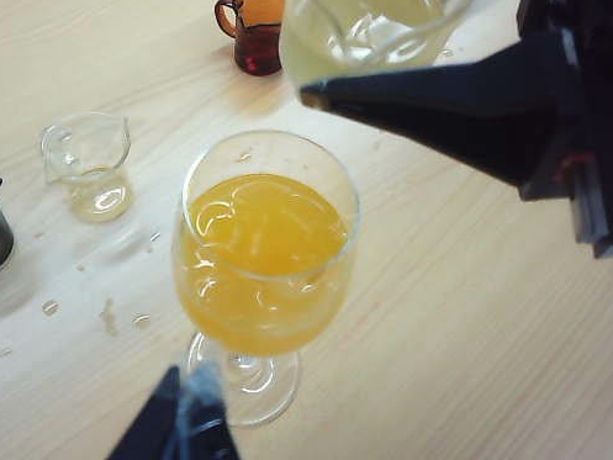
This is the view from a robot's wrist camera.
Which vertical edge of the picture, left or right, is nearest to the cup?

Left.

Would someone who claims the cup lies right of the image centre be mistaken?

Yes.

